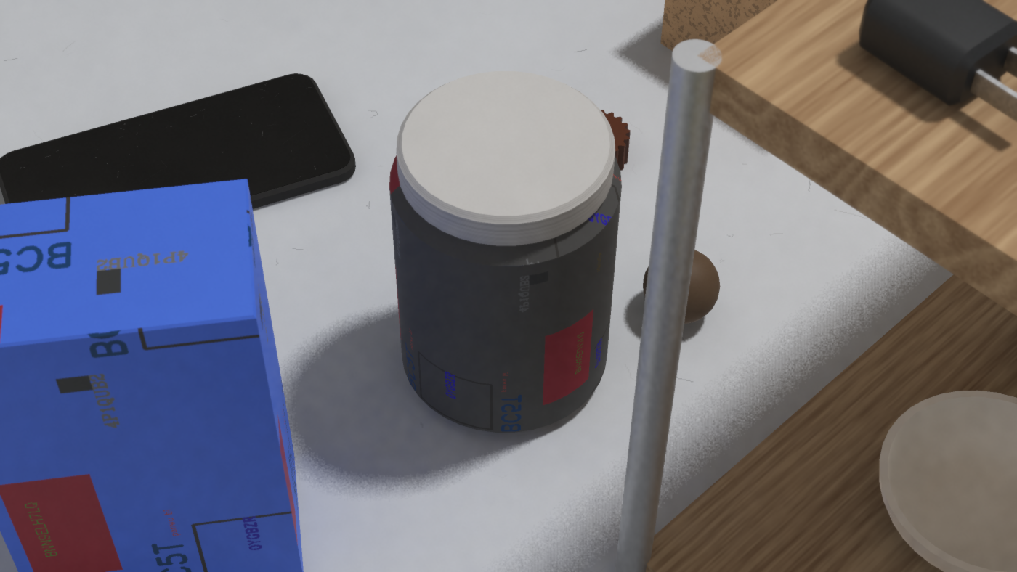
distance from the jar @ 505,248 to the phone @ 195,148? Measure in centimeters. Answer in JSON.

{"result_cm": 23.5}

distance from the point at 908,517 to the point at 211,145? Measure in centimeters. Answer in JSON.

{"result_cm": 35.6}

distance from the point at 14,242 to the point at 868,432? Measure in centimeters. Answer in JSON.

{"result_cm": 32.9}

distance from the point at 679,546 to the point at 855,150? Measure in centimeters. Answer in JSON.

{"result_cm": 24.4}

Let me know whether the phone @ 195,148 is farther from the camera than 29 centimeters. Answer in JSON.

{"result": true}

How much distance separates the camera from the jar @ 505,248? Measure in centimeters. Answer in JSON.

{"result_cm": 55.1}

